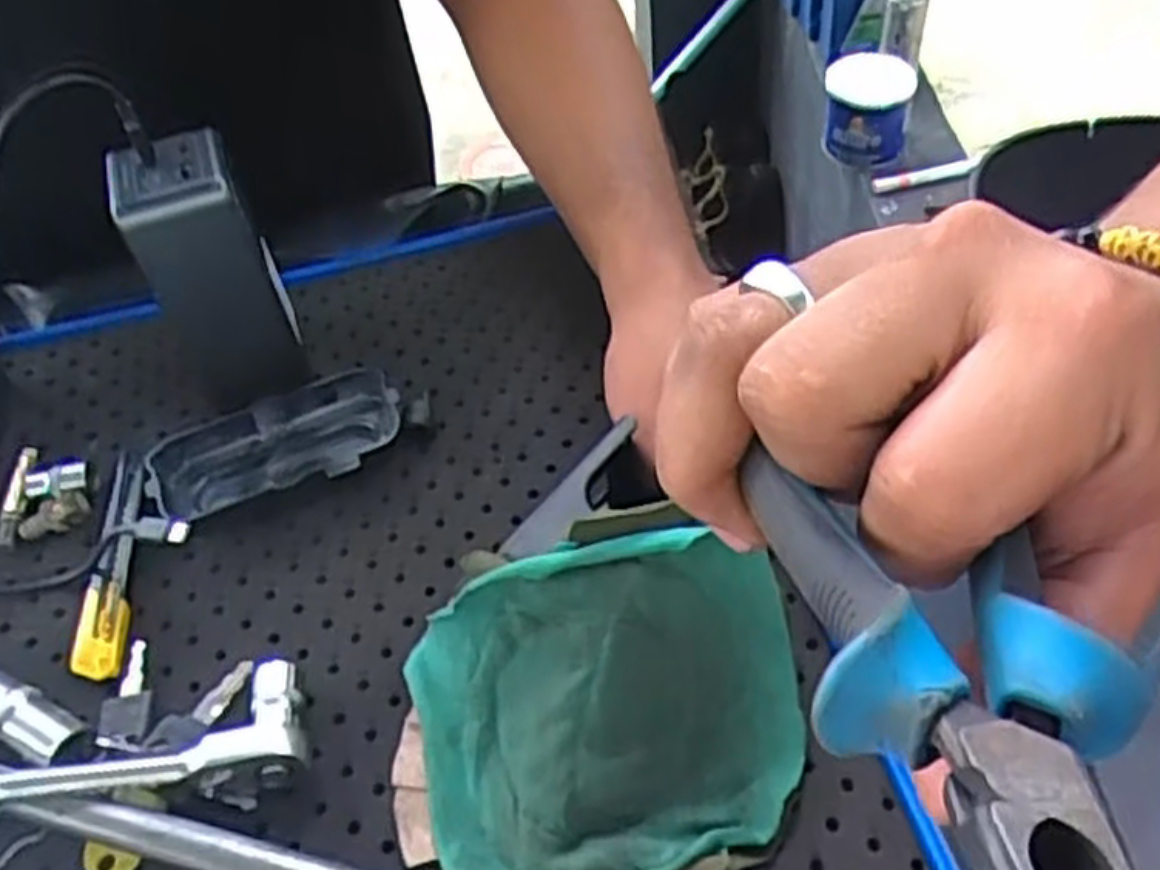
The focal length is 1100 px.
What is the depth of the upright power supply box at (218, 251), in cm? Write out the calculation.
Edge pixels: (153, 140), (265, 395)
Real size parallel to the image plane ≈ 13.1 cm
Apparent size = √((265 - 153)² + (395 - 140)²) = 279 px
Distance = focal length × real size / apparent size = 1100 × 13.1 / 279 = 51.6 cm
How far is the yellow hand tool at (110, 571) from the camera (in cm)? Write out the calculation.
Edge pixels: (134, 455), (92, 682)
Real size parallel to the image plane ≈ 10.1 cm
Apparent size = √((134 - 92)² + (682 - 455)²) = 231 px
Distance = focal length × real size / apparent size = 1100 × 10.1 / 231 = 48.1 cm
